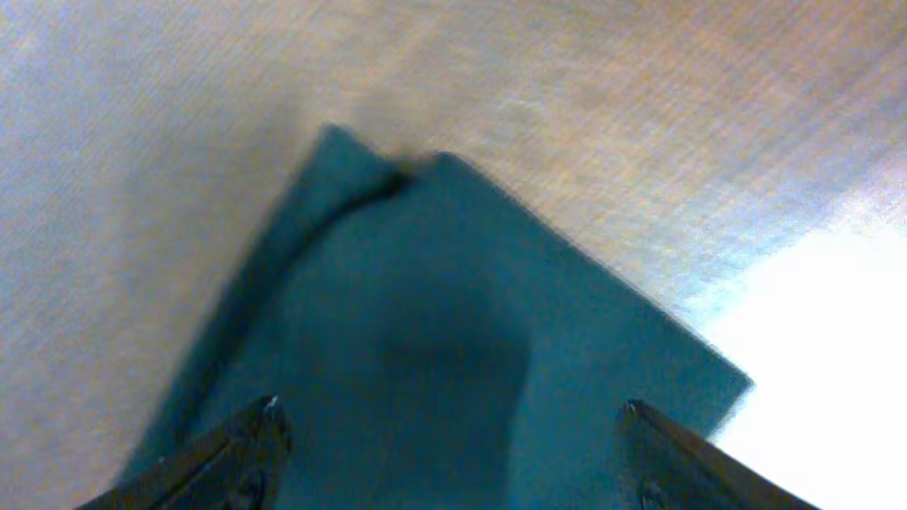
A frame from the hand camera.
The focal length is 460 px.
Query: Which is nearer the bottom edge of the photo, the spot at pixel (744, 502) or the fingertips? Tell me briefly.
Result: The spot at pixel (744, 502) is nearer the bottom of the photo than the fingertips.
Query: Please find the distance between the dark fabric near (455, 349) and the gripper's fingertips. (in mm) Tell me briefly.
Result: 62 millimeters in a straight line.
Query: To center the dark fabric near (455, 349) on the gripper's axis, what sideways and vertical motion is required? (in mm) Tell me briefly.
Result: The gripper should go 2 millimeters right and 23 millimeters down.
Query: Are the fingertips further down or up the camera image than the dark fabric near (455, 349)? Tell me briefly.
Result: The fingertips are further down in the camera image.
